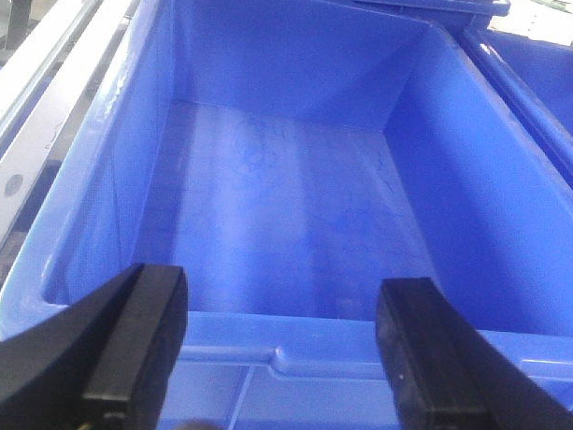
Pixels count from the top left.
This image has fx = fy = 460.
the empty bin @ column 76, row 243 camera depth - 23.7 cm
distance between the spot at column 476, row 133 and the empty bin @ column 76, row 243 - 38.5 cm
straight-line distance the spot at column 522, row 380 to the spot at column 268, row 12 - 55.8 cm
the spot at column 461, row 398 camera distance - 7.9 cm
